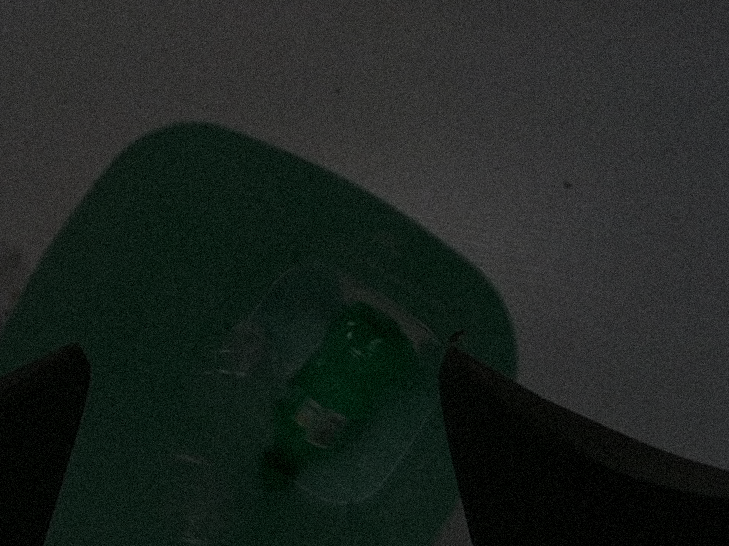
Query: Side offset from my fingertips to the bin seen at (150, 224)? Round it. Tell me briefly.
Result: Roughly 7 centimeters left.
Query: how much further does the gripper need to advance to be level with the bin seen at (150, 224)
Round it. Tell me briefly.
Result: 14 centimeters along the approach axis.
